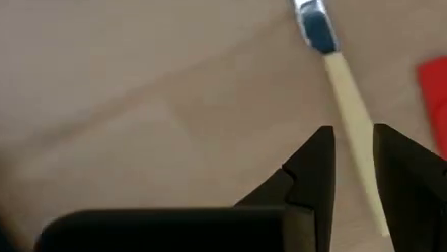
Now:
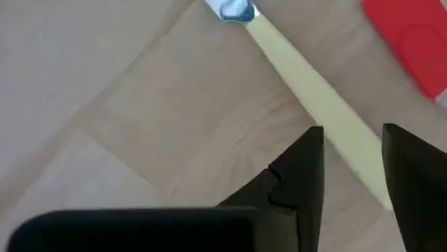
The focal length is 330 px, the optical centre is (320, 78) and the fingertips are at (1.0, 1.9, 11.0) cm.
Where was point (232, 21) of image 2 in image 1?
[314, 48]
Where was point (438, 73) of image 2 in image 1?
out of view
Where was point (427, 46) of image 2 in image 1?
out of view
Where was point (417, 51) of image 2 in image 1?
out of view
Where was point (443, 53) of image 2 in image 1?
out of view
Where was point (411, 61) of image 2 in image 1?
[439, 126]
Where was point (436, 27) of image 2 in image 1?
out of view
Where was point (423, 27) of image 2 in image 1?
out of view
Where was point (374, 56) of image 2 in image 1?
[412, 112]
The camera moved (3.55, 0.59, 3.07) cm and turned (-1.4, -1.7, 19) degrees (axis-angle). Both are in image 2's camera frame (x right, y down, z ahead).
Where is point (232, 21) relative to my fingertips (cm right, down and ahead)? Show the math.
Match in image 1: (314, 48)
Lens distortion: small
Without the rotation = (314, 48) rotated by (1.4, 1.7, -19) degrees = (313, 42)
Shift in x = 313 - 232 = 81 px
Pixels from centre = 313 - 320 = -7 px
Depth = (focal length * move right - pixels from centre * move ahead) / shift = (330 * 3.55 - (-7) * 3.07) / 81 = (1171.5 - (-21.49)) / 81 = 1192.99 / 81 = 14.7 cm
Right of the camera = (x - centre x) * depth / focal length = (232 - 320) * 14.7 / 330 = -3.9 cm
Down from the camera = (y - centre y) * depth / focal length = (21 - 78) * 14.7 / 330 = -2.5 cm
From the fingertips = (right, down, depth) - fingertips = (-3.9, -2.5, 14.7) - (1.0, 1.9, 11.0) = (-4.9, -4.4, 3.7) cm
If I closed now, would that point be between the fingertips? no
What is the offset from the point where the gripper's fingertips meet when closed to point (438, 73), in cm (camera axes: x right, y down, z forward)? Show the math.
Match in image 1: out of view, so can't triangulate
Depth by eye: about 15.5 cm
Right of the camera = (x - centre x) * depth / focal length = (438 - 320) * 15.5 / 330 = 5.5 cm
Down from the camera = (y - centre y) * depth / focal length = (73 - 78) * 15.5 / 330 = -0.2 cm
From the fingertips = (right, down, depth) - fingertips = (5.5, -0.2, 15.5) - (1.0, 1.9, 11.0) = (4.5, -2.1, 4.5) cm
If I closed now, would that point be between the fingertips? no
